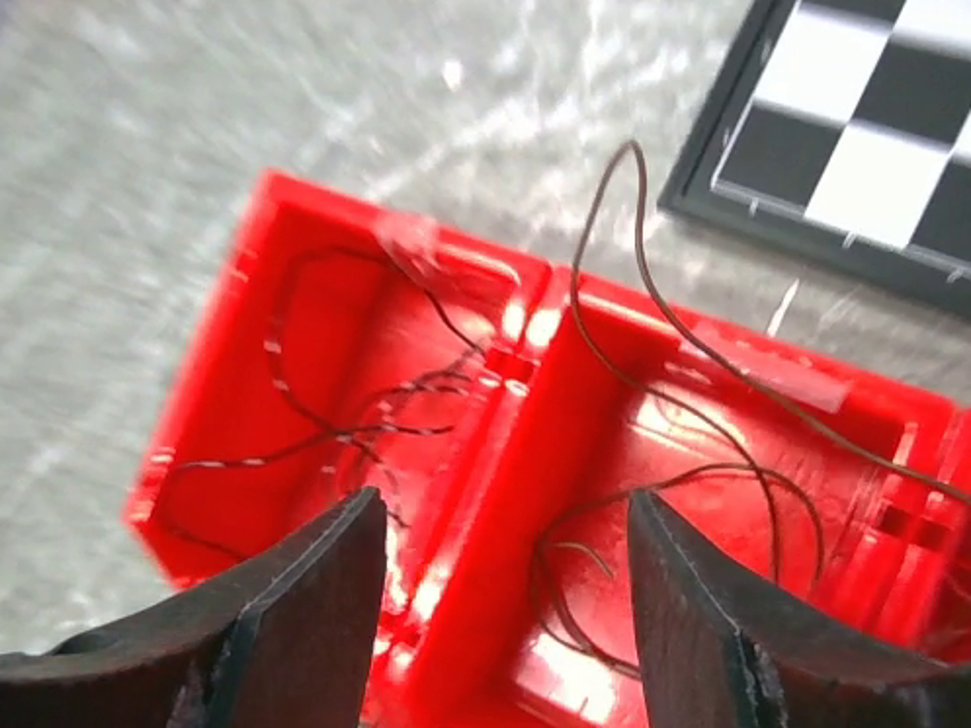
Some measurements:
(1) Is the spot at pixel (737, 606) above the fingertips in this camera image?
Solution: no
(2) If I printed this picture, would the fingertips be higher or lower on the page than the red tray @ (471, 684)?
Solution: higher
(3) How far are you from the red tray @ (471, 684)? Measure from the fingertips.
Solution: 15.6 centimetres
